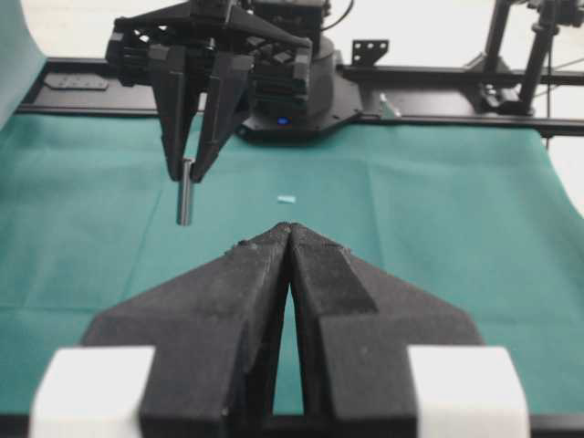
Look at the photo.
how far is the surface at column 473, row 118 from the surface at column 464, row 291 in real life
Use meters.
approx. 0.34 m
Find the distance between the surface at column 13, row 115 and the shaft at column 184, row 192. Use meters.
approx. 0.48 m
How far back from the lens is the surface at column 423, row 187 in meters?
approx. 0.64 m
